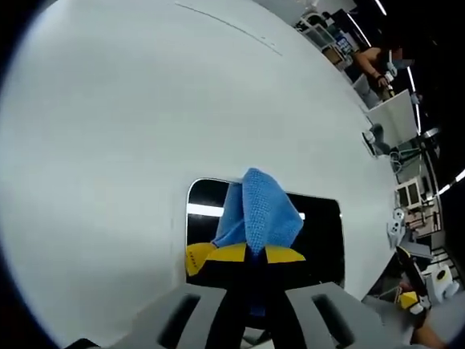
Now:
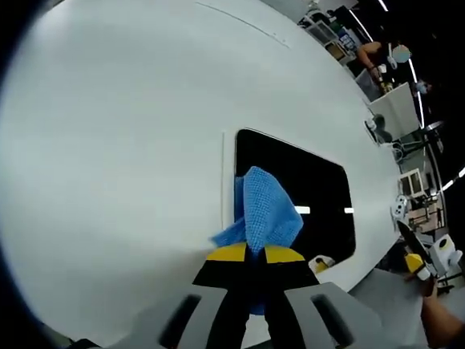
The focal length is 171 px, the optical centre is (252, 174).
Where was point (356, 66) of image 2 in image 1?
[353, 71]
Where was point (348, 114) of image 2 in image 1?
[345, 128]
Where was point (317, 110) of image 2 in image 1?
[310, 130]
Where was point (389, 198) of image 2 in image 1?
[385, 213]
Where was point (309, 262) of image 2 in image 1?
hidden
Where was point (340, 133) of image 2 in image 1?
[336, 154]
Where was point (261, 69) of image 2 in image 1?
[244, 84]
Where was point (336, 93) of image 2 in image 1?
[333, 104]
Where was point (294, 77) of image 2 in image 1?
[285, 90]
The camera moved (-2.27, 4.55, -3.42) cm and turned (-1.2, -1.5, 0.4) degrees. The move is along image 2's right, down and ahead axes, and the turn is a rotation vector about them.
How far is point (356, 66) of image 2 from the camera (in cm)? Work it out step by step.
Same point in image 1: (353, 71)
Lens distortion: too large to triangulate
Estimated depth ≈ 111.6 cm
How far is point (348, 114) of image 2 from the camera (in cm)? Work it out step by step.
Same point in image 1: (345, 128)
Lens distortion: too large to triangulate
Estimated depth ≈ 45.9 cm
